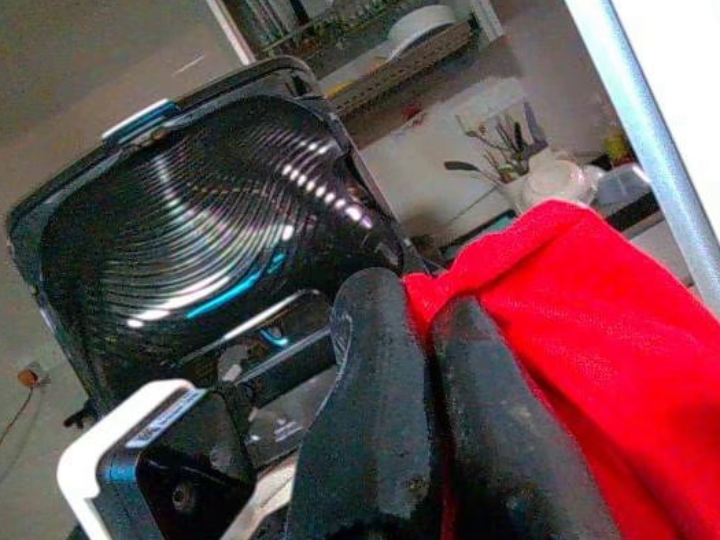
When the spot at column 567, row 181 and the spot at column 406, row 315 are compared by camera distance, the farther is the spot at column 567, row 181.
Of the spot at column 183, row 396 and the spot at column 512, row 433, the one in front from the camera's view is the spot at column 512, row 433.
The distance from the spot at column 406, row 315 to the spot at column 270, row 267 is 633 millimetres.
